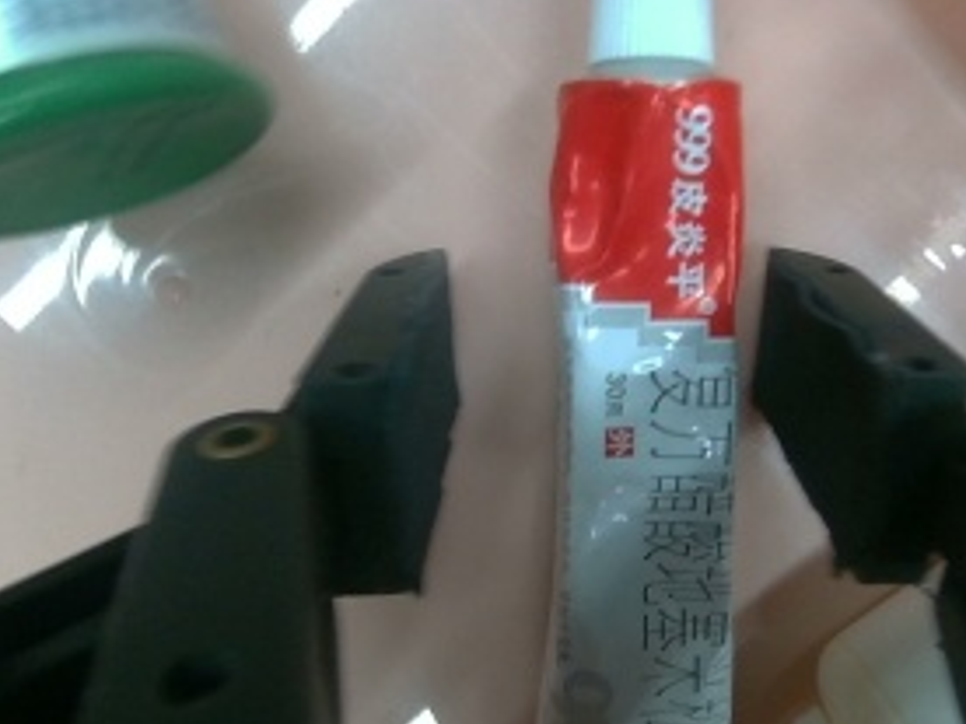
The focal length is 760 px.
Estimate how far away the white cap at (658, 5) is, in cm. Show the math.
Actual size: about 1.3 cm
Opposite edges: (596, 5), (712, 5)
Size in the image = 712 - 596 = 116 px
Distance = focal length * actual size / size in the image = 760 * 1.3 / 116 = 8.5 cm
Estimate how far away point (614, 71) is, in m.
0.086
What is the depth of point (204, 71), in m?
0.074
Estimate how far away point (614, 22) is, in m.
0.086
